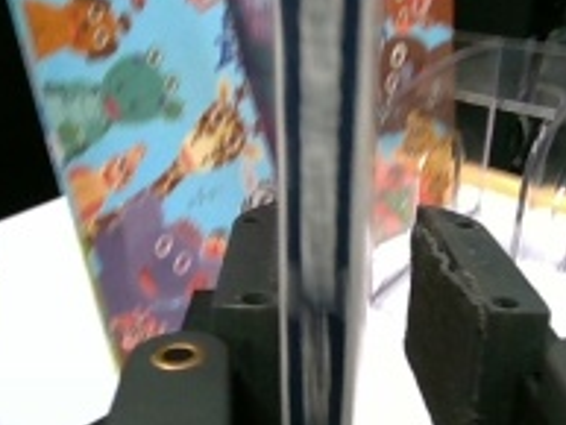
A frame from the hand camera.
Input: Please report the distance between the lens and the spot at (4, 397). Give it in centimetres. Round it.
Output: That's 32 cm.
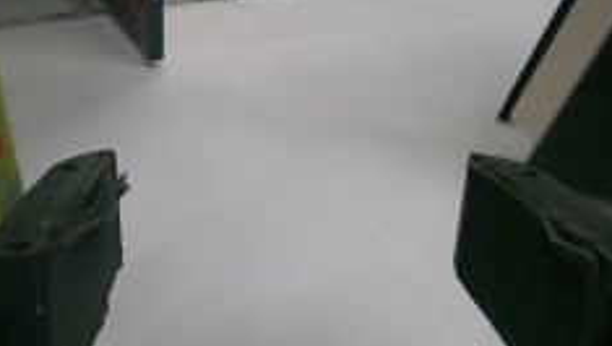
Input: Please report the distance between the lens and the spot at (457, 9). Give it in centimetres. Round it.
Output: That's 36 cm.
